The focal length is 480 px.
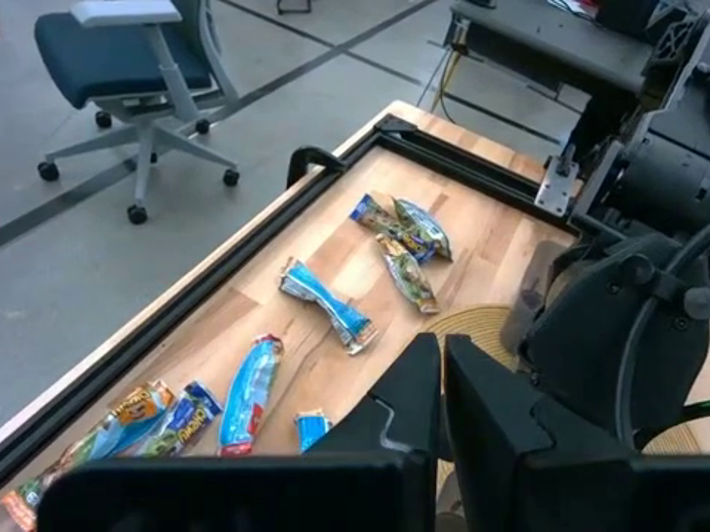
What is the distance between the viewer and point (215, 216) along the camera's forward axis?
184.0cm

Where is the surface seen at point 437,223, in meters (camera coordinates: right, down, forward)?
(0.115, -0.058, 0.658)

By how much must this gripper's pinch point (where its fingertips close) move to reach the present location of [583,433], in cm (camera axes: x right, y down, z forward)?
(1.0, 0.2, -4.8)

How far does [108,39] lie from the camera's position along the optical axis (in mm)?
1580

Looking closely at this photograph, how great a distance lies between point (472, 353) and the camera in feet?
0.300

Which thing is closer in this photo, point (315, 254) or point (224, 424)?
point (224, 424)

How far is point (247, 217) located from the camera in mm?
1861

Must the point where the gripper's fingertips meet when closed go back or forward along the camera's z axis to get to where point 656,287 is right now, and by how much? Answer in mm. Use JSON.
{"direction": "forward", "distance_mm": 67}

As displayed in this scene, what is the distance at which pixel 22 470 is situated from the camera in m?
0.390

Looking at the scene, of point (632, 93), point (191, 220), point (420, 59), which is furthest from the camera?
point (420, 59)

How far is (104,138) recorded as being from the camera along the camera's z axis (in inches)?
73.00

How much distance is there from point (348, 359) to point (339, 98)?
7.732 feet

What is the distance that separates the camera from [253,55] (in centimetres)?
279.1

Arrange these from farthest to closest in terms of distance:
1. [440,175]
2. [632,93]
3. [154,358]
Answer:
[632,93]
[440,175]
[154,358]

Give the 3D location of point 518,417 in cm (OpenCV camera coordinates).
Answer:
(2.3, 2.1, 6.5)

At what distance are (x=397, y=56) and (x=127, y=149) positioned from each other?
74.15 inches

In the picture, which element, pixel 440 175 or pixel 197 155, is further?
pixel 197 155

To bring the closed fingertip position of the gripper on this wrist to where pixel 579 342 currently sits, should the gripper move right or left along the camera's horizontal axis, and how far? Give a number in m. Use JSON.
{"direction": "right", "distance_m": 0.071}

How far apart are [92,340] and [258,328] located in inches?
43.39

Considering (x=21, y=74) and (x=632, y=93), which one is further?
(x=21, y=74)

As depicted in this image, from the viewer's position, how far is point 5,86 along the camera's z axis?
218.6 cm

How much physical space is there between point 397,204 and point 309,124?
6.033 ft

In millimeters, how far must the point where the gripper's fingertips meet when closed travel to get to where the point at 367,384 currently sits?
400

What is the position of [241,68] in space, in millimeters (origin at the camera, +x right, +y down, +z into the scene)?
(-609, -1075, 2670)

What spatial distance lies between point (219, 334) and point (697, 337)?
1.422 ft

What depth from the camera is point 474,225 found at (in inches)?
28.07

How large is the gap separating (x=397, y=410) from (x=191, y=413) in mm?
399
